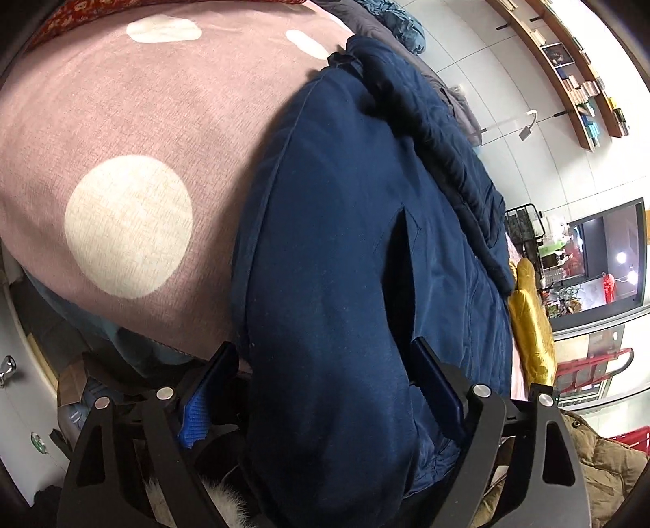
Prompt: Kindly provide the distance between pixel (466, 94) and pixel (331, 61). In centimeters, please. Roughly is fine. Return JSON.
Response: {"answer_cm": 157}

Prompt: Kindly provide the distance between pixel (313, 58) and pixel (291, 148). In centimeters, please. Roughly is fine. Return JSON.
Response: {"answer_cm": 21}

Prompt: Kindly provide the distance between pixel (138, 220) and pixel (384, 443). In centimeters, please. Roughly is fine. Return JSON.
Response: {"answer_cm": 13}

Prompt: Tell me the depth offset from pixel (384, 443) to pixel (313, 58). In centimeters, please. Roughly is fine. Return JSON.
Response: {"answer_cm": 13}

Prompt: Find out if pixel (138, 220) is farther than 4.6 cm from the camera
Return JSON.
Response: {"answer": true}

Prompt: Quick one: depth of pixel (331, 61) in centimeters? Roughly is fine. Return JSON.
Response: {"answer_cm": 18}

